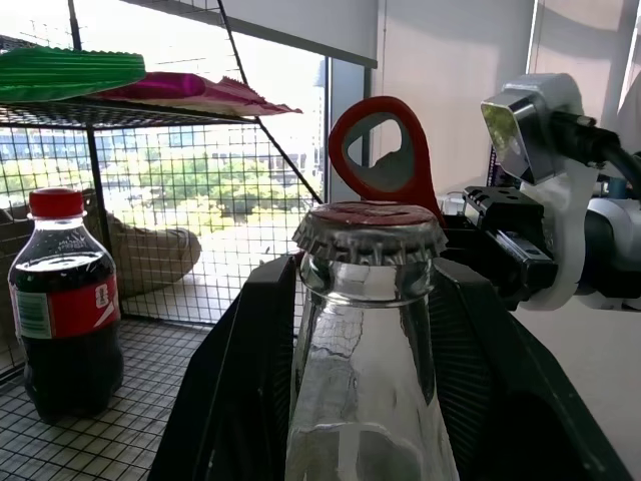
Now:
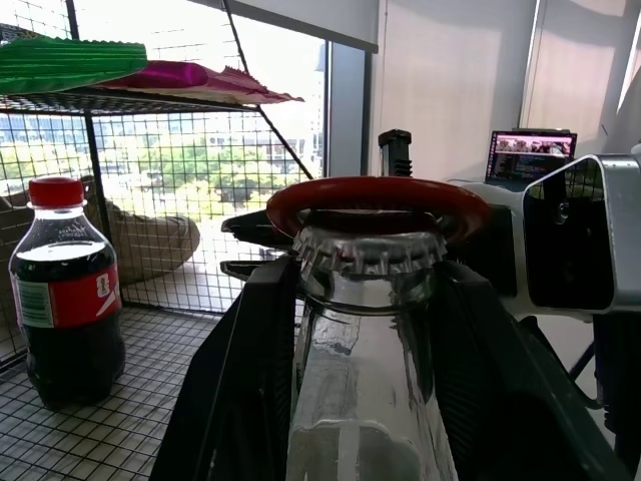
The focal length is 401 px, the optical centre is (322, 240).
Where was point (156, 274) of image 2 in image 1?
[157, 286]
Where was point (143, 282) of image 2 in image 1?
[143, 294]
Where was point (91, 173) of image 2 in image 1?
[92, 186]
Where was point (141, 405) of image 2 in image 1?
[139, 417]
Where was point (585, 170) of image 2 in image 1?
moved
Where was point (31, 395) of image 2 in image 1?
[28, 408]
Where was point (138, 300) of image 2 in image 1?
[138, 312]
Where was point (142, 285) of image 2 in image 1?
[142, 297]
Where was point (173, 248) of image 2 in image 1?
[174, 260]
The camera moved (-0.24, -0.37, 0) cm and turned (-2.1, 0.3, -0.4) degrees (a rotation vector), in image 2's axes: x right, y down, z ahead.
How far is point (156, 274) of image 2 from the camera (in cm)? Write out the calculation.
In image 1: (157, 286)
Lens distortion: small
Without the rotation = (157, 286) rotated by (2.1, -0.3, 0.4) degrees = (155, 270)
Disparity in y = 270 − 274 = -4 px, too small to triangulate
Estimated depth ≈ 49.1 cm
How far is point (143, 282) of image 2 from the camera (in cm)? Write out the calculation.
In image 1: (143, 294)
Lens distortion: small
Without the rotation = (143, 294) rotated by (2.1, -0.3, 0.4) degrees = (141, 278)
Disparity in y = 278 − 282 = -4 px, too small to triangulate
Estimated depth ≈ 47.9 cm
